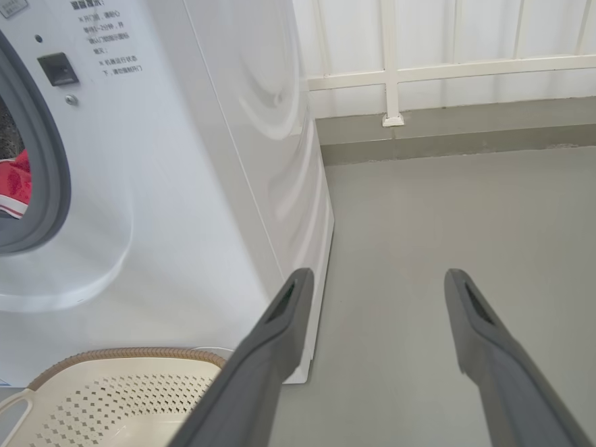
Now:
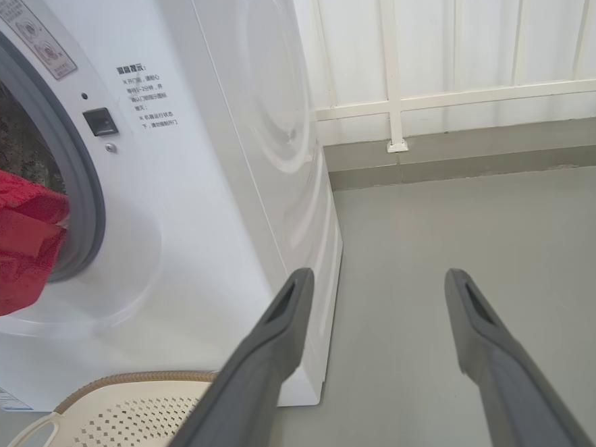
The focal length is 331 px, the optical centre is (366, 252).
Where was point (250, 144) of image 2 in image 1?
[229, 101]
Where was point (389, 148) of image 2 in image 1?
[384, 121]
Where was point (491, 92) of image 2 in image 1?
[492, 65]
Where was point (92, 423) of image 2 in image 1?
[69, 400]
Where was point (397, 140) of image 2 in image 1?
[393, 113]
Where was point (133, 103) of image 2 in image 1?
[92, 45]
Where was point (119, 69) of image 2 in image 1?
[73, 4]
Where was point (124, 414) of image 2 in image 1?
[103, 391]
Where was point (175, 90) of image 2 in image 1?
[139, 31]
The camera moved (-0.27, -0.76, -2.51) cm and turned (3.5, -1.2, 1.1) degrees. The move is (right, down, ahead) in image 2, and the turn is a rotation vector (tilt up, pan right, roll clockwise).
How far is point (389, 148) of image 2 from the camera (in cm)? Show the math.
Same point in image 1: (384, 121)
Lens distortion: small
Without the rotation = (384, 121) rotated by (-3.5, 1.2, -1.1) degrees = (388, 143)
Disparity in y = 143 − 148 = -5 px, too small to triangulate
Depth ≈ 120.9 cm
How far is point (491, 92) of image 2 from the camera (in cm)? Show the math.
Same point in image 1: (492, 65)
Lens distortion: small
Without the rotation = (492, 65) rotated by (-3.5, 1.2, -1.1) degrees = (492, 87)
Disparity in y = 87 − 92 = -5 px, too small to triangulate
Depth ≈ 113.7 cm
